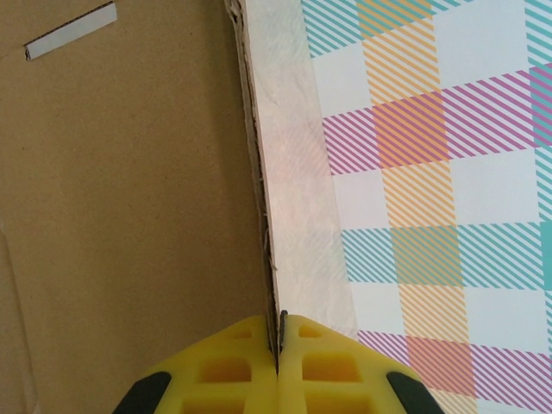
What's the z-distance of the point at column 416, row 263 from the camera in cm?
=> I'd say 48.7 cm.
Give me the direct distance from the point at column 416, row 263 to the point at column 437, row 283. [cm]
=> Looks like 3.9 cm.
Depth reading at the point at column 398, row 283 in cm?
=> Close to 50.7 cm.
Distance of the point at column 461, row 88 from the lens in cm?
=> Approximately 40.5 cm.
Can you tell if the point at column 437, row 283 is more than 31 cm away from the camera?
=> Yes.
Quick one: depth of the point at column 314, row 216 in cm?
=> Looks like 46.8 cm.
